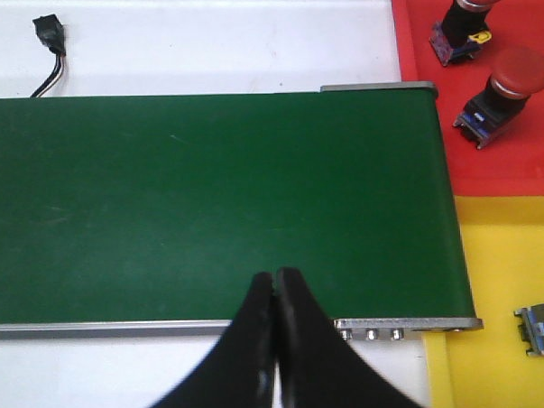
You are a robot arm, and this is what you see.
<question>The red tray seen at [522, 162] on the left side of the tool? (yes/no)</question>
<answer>no</answer>
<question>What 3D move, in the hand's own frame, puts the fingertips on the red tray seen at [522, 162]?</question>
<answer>0.192 m to the right, 0.037 m down, 0.241 m forward</answer>
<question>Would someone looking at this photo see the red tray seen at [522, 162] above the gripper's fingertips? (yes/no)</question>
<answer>yes</answer>
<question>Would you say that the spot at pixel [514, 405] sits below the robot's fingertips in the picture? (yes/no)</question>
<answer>yes</answer>
